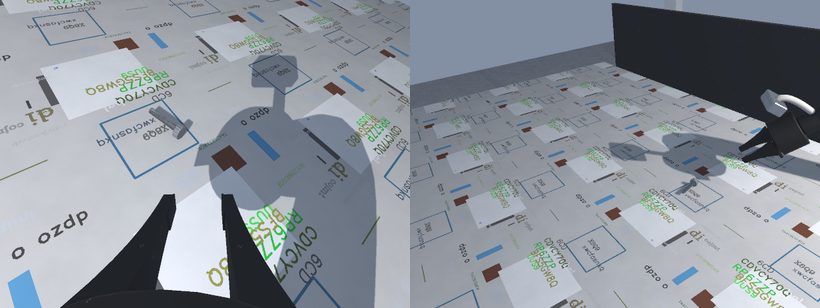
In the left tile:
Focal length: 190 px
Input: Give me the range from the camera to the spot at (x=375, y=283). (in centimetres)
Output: 18.4 centimetres.
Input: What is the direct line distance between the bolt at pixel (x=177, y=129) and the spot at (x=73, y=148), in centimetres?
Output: 11.8 centimetres.
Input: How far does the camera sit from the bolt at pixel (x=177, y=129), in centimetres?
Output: 22.2 centimetres.
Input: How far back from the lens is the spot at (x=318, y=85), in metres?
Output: 0.346 metres.
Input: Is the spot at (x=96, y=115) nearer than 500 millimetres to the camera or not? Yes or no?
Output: Yes.
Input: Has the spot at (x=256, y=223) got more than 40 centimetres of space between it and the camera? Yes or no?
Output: No.
